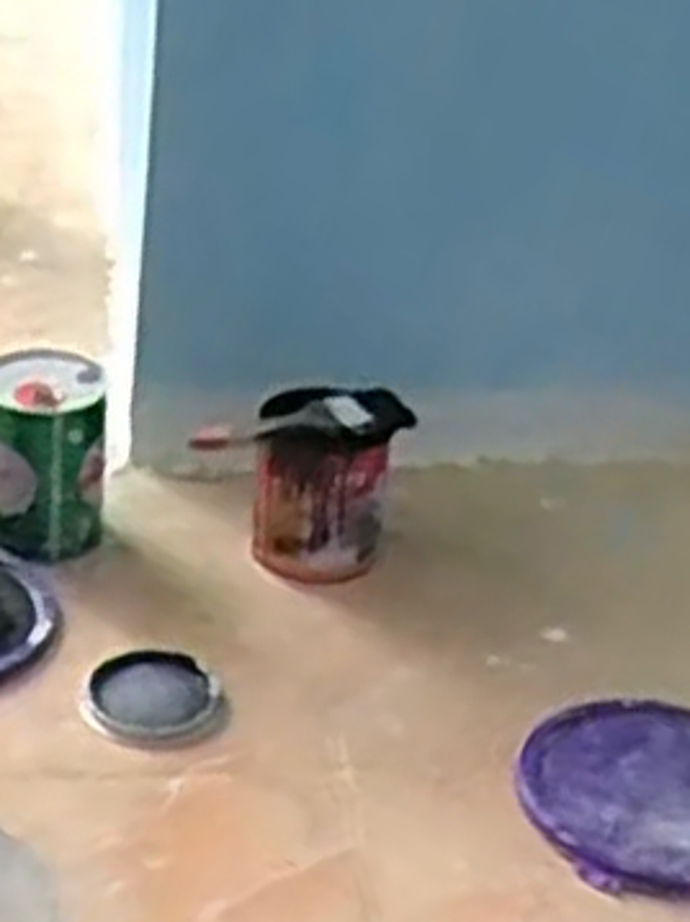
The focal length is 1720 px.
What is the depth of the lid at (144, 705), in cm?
121.8
